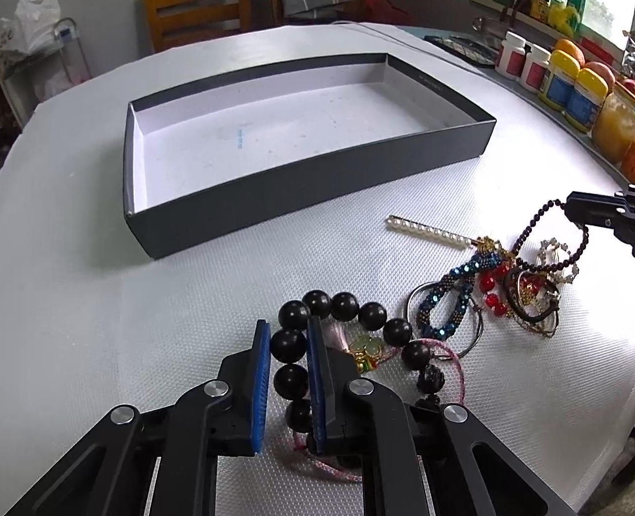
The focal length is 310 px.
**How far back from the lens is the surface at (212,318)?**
About 154 mm.

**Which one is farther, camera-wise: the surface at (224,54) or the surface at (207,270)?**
The surface at (224,54).

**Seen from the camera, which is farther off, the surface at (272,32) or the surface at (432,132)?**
The surface at (272,32).

